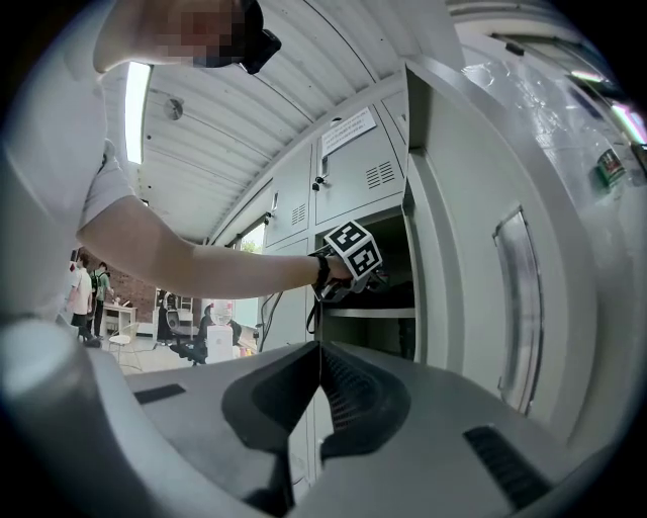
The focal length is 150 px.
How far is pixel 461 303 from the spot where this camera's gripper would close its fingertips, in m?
0.13

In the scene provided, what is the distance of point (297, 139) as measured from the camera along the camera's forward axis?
1343 mm

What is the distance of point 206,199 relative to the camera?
2.10 metres

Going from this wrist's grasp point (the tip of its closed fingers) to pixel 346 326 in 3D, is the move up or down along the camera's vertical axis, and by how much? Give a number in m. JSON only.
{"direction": "down", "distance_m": 0.154}

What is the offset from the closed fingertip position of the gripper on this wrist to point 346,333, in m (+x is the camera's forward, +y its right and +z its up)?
(0.356, 0.077, -0.176)

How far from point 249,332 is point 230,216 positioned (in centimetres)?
196.8

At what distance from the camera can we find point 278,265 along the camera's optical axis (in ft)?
0.79

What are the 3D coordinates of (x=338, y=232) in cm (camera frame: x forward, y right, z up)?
(28.4, 2.6, 5.6)

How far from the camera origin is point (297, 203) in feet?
1.70

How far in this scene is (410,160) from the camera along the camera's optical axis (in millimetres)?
157

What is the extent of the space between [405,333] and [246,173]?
7.744 feet

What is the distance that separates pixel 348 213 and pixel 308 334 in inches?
12.71

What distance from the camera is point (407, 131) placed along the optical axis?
130 mm

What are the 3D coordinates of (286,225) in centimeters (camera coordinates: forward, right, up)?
(53.4, -13.6, 13.3)

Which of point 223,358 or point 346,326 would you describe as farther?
point 223,358

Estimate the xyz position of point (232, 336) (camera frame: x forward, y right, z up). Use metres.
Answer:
(1.416, -1.001, -0.806)

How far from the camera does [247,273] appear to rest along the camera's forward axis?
21.2cm

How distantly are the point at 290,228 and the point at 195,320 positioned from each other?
3.90 metres

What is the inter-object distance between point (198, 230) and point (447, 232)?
4230 millimetres

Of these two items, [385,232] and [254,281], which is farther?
[385,232]

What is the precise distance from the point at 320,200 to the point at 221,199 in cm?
259.2

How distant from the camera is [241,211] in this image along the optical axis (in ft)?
7.40

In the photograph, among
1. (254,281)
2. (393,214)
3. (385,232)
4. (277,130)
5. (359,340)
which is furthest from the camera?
(277,130)

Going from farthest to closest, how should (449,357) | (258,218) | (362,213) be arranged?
(258,218) > (362,213) > (449,357)

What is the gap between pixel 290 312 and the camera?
43.2 cm

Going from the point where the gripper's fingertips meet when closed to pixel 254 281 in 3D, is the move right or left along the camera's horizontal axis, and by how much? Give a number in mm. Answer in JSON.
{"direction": "left", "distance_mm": 99}

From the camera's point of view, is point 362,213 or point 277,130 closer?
point 362,213
